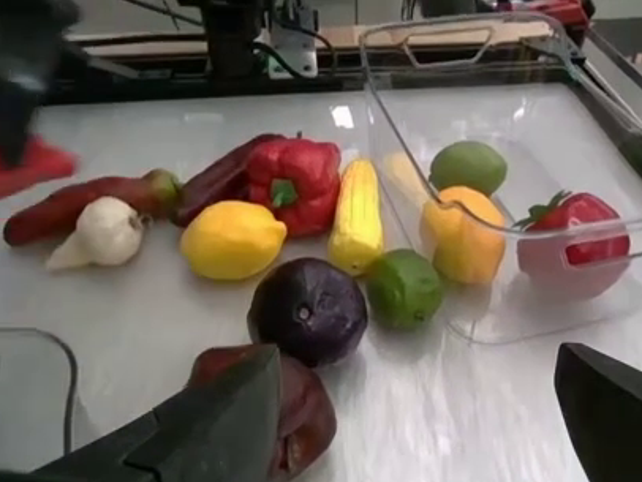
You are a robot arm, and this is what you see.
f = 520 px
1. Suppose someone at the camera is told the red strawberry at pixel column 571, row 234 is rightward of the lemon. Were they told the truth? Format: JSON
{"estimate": "yes"}
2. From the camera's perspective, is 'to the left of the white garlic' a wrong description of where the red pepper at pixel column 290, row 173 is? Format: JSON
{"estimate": "yes"}
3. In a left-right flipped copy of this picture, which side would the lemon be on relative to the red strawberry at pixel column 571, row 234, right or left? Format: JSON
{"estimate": "right"}
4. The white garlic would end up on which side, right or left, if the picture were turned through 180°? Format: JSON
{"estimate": "right"}
